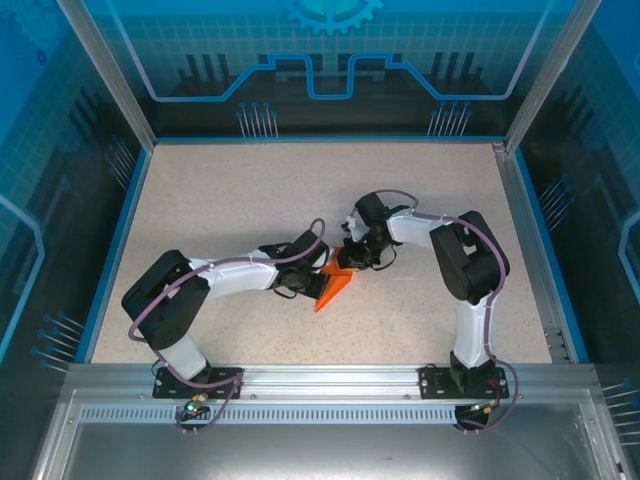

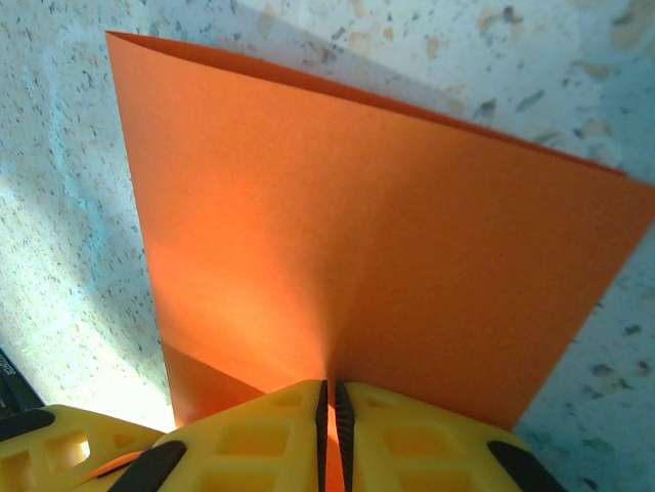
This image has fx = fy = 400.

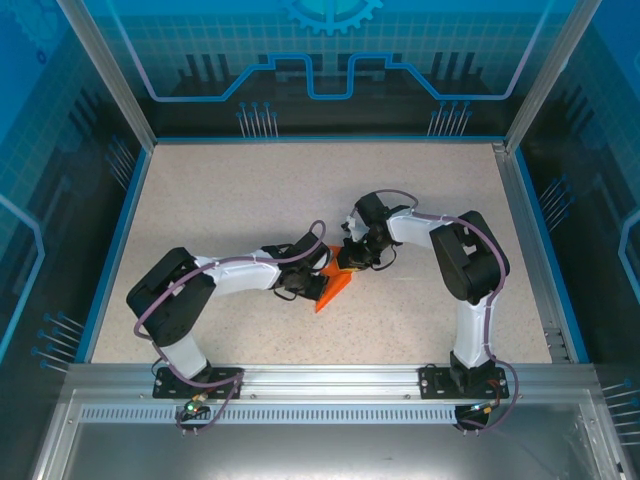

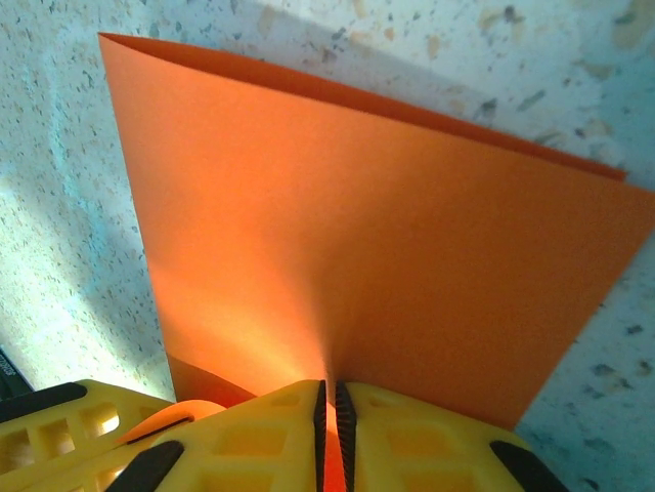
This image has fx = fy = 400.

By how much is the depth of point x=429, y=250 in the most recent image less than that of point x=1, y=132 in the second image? 108 millimeters
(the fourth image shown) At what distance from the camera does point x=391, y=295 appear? Around 71 millimeters
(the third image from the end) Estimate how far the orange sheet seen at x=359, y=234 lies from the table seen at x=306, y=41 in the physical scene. Around 34 millimeters
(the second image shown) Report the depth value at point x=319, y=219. Around 76 millimeters
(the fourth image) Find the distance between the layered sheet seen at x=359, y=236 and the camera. Around 71 millimeters
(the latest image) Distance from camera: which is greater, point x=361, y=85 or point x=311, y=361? Point x=311, y=361
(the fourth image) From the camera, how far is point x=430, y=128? Around 57 millimeters
